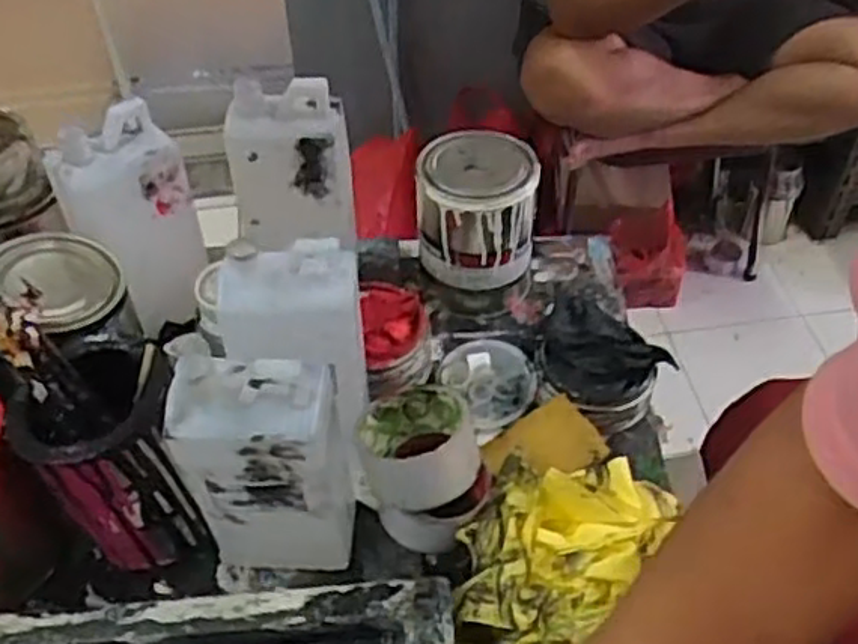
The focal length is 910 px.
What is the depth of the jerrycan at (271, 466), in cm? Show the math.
Edge pixels: (259, 359), (259, 568)
True size ≈ 13.6 cm
Size in pixels = 568 − 359 = 209 px
Depth = focal length × true size ÷ size in pixels = 910 × 13.6 ÷ 209 = 59.2 cm
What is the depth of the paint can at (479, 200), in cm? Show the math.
Edge pixels: (478, 129), (478, 292)
True size ≈ 15.2 cm
Size in pixels = 292 − 129 = 163 px
Depth = focal length × true size ÷ size in pixels = 910 × 15.2 ÷ 163 = 84.9 cm
